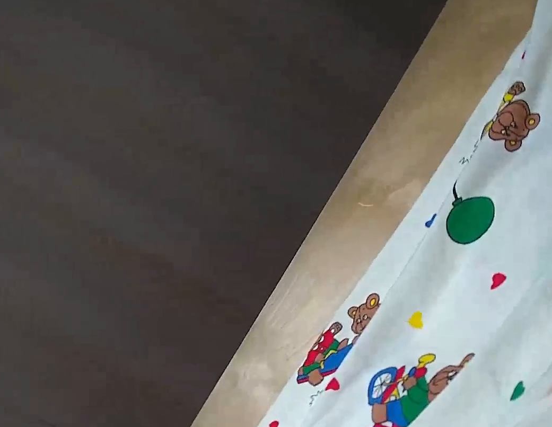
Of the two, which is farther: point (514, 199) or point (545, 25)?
point (545, 25)

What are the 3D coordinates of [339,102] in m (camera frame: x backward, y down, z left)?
(-1.015, -0.207, -0.119)

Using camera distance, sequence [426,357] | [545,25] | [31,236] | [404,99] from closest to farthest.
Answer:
[426,357], [545,25], [404,99], [31,236]

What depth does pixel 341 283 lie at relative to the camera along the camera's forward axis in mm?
391

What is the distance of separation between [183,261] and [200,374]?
0.860 ft

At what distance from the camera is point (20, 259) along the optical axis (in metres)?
0.964

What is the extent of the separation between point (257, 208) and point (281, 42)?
29.8 cm

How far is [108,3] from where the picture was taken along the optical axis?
91.1cm

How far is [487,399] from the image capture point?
206mm

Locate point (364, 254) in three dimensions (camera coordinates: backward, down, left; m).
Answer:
(-0.382, 0.027, -0.065)

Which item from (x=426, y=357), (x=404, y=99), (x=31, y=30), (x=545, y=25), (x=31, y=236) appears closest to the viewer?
(x=426, y=357)

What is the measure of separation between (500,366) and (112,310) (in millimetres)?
920

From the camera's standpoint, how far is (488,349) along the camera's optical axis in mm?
222

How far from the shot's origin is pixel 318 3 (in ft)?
3.192

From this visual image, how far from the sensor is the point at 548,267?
0.222 meters

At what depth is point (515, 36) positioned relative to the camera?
355mm

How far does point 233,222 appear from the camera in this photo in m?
1.024

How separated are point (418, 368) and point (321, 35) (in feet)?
2.722

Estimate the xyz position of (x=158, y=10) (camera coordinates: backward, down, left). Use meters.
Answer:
(-0.929, -0.357, 0.197)

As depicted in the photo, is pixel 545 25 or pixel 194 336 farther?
pixel 194 336

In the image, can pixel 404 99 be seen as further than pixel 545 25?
Yes

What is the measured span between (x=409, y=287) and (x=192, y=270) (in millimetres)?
775

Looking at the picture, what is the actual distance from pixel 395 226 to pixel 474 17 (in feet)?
0.609
